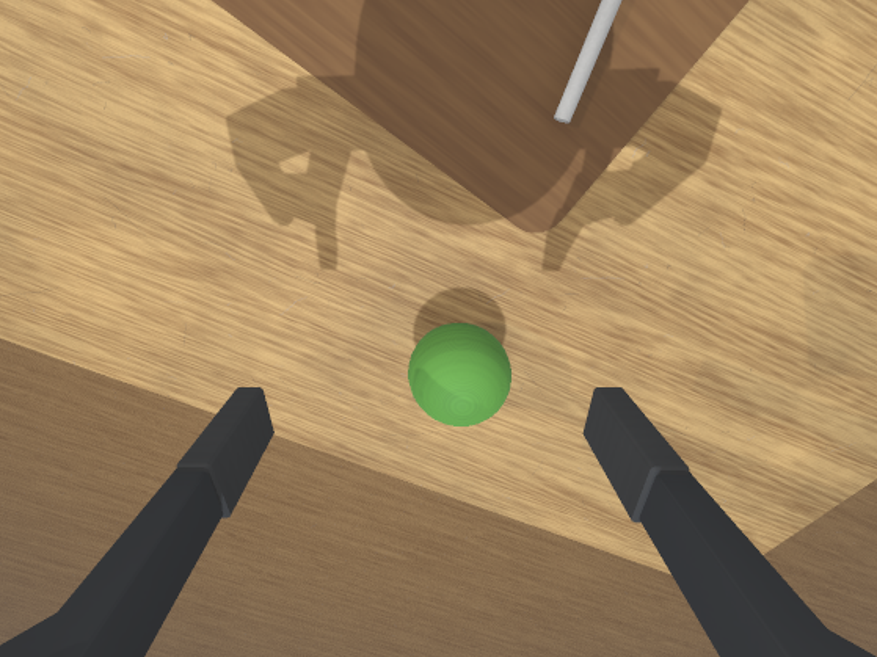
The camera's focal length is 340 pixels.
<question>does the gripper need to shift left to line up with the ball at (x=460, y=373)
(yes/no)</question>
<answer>No</answer>
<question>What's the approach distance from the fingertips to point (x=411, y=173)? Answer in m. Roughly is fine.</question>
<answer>That'd be 0.07 meters.</answer>
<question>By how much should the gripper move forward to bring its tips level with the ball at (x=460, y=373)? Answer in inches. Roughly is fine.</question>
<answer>Looks like 1 inch.</answer>
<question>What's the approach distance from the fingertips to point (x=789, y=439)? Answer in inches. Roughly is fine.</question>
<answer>Roughly 2 inches ahead of the tips.</answer>
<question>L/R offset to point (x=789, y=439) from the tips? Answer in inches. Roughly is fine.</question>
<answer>Best guess: 7 inches to the right.</answer>
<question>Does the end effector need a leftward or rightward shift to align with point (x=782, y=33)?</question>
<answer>Going by the photo, right.</answer>
